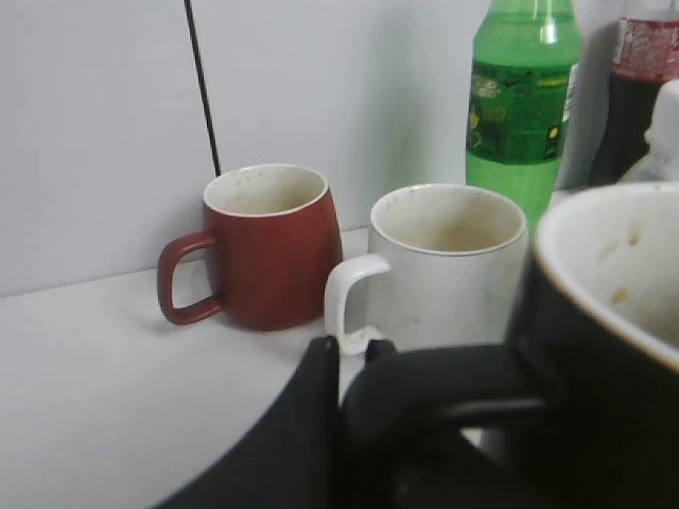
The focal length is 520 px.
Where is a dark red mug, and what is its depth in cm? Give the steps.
Pixel: (265, 243)
Endpoints: (164, 247), (341, 247)
Span in the image = 341 − 164 = 177 px
Real span ≈ 10.6 cm
Distance = focal length × real span / span in the image = 520 × 10.6 / 177 = 31.1 cm
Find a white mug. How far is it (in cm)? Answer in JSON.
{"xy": [446, 265], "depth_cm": 24.8}
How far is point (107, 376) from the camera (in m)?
0.304
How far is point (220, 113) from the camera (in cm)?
37.0
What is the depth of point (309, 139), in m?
0.401
